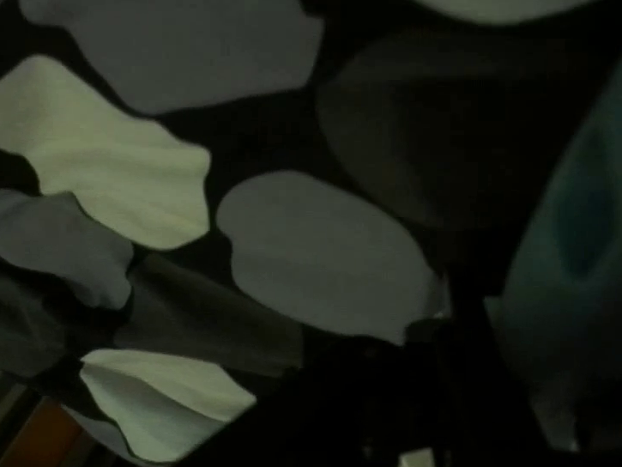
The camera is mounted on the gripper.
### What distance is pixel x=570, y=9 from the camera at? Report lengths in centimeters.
14.0

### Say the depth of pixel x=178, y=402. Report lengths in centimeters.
37.7

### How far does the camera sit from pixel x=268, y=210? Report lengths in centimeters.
22.5

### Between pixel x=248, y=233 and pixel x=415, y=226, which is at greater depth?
pixel x=248, y=233

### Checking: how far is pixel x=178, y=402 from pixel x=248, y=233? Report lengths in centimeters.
17.7

